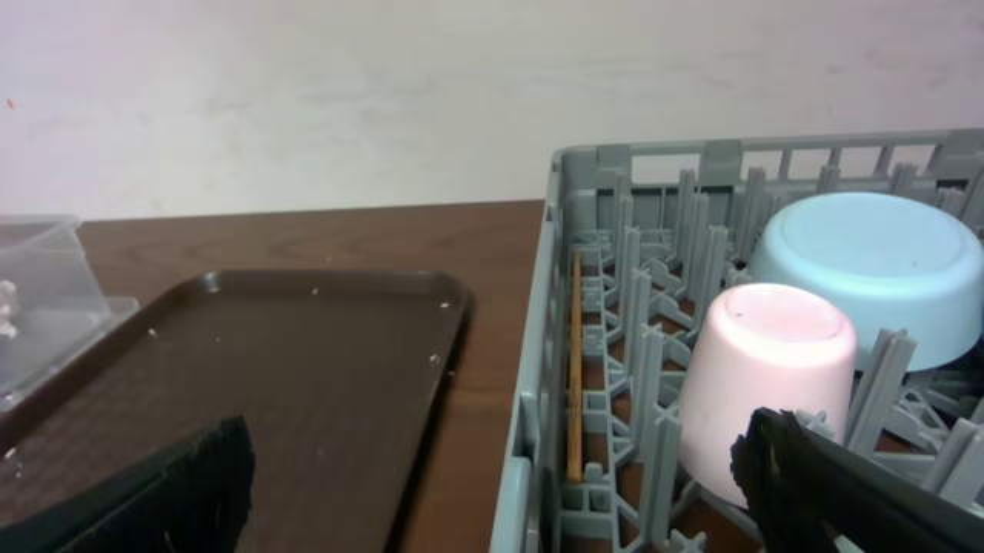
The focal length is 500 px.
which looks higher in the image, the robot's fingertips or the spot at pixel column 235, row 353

the spot at pixel column 235, row 353

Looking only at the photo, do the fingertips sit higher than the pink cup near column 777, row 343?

no

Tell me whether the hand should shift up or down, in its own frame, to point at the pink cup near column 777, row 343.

down

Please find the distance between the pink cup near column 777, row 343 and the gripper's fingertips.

about 157 millimetres

